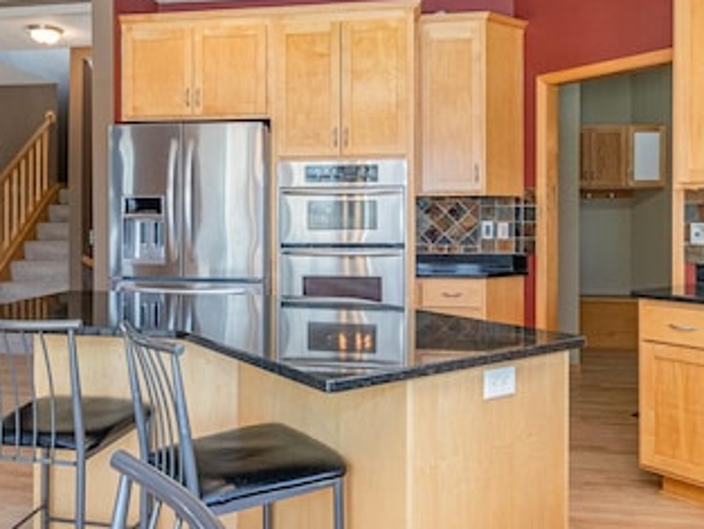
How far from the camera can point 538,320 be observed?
488cm

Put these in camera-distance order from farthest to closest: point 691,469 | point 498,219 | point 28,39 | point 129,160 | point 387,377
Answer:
point 28,39 > point 498,219 > point 129,160 > point 691,469 > point 387,377

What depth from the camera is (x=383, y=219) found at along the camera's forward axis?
4.32m

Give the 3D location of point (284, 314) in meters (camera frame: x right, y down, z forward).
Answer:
(-0.22, 0.16, 2.43)

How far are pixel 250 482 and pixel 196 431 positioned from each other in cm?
84

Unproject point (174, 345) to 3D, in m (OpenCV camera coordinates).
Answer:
(-0.40, 0.18, 1.66)

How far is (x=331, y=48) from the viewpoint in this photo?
4.31 meters

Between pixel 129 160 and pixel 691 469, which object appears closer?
pixel 691 469

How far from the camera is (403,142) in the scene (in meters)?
4.29

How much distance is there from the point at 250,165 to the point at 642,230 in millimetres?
4384

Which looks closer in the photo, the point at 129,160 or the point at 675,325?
the point at 675,325

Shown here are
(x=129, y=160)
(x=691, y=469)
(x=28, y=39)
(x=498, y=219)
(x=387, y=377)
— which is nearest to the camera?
(x=387, y=377)

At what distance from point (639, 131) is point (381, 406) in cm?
564

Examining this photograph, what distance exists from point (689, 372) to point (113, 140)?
124 inches

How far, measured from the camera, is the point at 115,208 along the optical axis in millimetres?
4194

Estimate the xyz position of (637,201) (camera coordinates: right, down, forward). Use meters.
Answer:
(2.66, -0.60, 7.22)

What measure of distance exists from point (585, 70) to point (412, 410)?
3.33m

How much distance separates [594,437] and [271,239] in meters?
2.09

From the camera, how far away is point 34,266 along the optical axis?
6.80 metres

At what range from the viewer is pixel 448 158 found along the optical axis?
4.61 meters

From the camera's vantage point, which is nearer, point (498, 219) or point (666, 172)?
point (498, 219)

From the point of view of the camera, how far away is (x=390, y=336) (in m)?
2.07

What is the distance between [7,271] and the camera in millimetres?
6698
